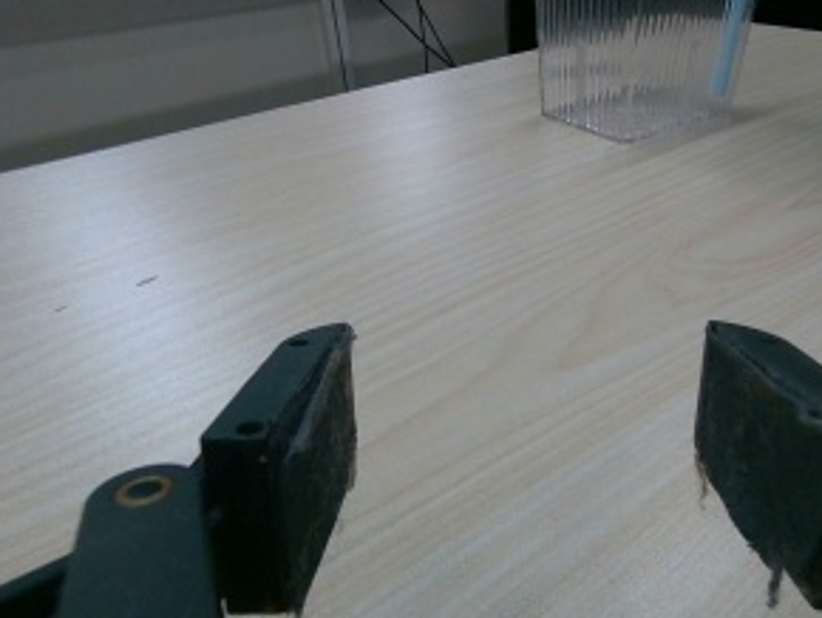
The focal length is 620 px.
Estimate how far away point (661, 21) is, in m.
0.318
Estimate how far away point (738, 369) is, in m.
0.089
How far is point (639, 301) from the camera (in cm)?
22.4
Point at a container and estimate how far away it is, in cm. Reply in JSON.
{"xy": [636, 55], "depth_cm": 32.1}
